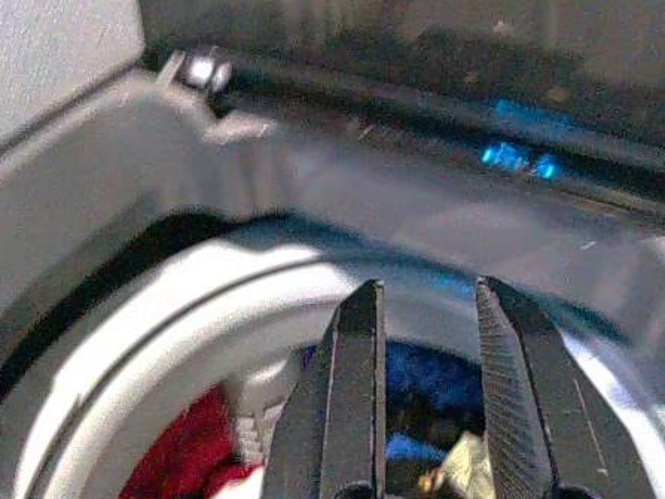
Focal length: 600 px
**Could you check which is nearer to the camera, the point at 493,432 or the point at 357,213?**
The point at 493,432

**farther from camera: the point at 394,192 or the point at 30,334?**
The point at 30,334

**What distance separates the point at 20,320 from the point at 289,49, in inches?**
Roughly 8.3 inches

**Please report the distance between the lens and the point at 289,49. (Unit: inches)**
Roughly 12.9 inches

**What is the distance between the point at 301,96 and the point at 394,192, measured point to point, in inches?**
Roughly 3.1 inches

**How far are the point at 493,432 and the point at 357,213 from each other, in inches?**
Roughly 9.9 inches

**please estimate depth for the point at 20,320
(Unit: inches)**
Roughly 13.6 inches

**How far does the camera sit from the point at 301,96, in inches?**
Roughly 13.2 inches

